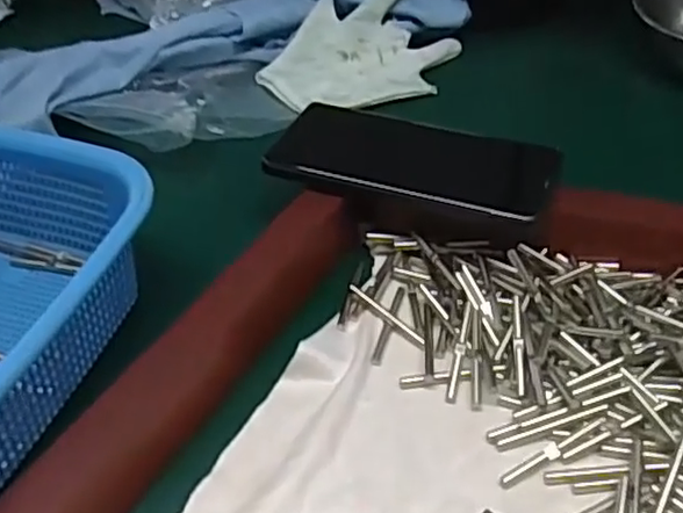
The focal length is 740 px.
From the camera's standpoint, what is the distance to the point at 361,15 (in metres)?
0.582

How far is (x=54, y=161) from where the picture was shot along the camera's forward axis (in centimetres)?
39.8

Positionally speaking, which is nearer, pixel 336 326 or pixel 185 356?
pixel 185 356

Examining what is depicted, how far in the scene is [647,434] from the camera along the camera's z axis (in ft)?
1.087

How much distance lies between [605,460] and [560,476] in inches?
0.84

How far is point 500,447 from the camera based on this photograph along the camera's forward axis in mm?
332

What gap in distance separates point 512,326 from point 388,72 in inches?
10.68

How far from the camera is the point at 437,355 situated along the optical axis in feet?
1.229

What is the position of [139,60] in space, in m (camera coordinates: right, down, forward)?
(-0.148, -0.144, 0.541)

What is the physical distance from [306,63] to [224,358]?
30.1 cm

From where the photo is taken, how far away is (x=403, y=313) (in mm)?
394

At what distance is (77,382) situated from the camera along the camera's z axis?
0.360 metres

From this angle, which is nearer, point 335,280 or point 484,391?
point 484,391

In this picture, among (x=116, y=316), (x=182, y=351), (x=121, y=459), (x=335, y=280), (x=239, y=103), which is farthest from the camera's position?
(x=239, y=103)

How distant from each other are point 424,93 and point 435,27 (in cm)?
6.7

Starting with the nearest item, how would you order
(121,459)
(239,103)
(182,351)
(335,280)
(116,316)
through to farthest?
1. (121,459)
2. (182,351)
3. (116,316)
4. (335,280)
5. (239,103)

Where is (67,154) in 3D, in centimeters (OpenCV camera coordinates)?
(-14.6, -5.4, 39.6)

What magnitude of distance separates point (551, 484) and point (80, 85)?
1.320ft

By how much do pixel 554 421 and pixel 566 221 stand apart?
0.130 meters

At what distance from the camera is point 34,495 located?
0.279m

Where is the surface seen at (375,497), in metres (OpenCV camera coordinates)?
(0.015, 0.103, 0.317)

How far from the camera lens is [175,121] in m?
0.493

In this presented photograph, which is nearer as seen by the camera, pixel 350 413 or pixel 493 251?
pixel 350 413
